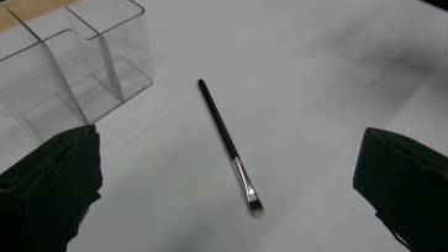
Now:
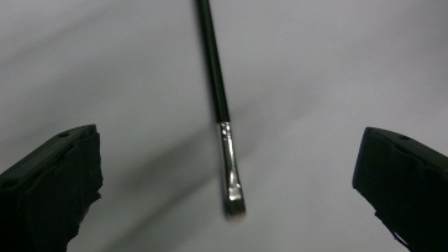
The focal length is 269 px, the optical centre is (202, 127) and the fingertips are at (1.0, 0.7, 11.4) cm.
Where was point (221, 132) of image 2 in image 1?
[236, 166]
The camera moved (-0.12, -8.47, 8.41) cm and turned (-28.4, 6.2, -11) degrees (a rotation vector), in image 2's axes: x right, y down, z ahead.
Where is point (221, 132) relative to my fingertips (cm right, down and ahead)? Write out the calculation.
In image 1: (236, 166)
Lens distortion: small
Corrected for the turn = (236, 166) rotated by (28.4, -6.2, 11) degrees = (212, 33)
Parallax in y = 33 - 132 = -99 px
Pixels from centre = 33 - 127 = -94 px
Depth = (focal length × move down - pixels from centre × move ahead) / parallax = (269 × (-8.47) - (-94) × 8.41) / (-99) = (-2278.43 - (-790.54)) / (-99) = -1487.89 / (-99) = 15.0 cm
Right of the camera = (x - centre x) × depth / focal length = (221 - 202) × 15.0 / 269 = 1.1 cm
Down from the camera = (y - centre y) × depth / focal length = (132 - 127) × 15.0 / 269 = 0.3 cm
Offset = (right, down, depth) - fingertips = (1.1, 0.3, 15.0) - (1.0, 0.7, 11.4) = (0.1, -0.4, 3.6) cm
Between the fingers? no
